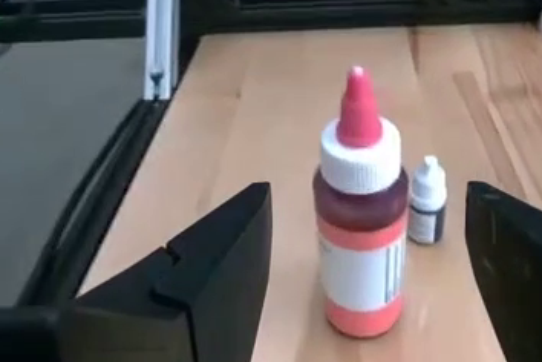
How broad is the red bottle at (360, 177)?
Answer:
3.2 centimeters
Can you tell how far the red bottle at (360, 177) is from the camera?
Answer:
15.9 centimeters
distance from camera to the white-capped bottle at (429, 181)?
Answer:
22.7 centimeters
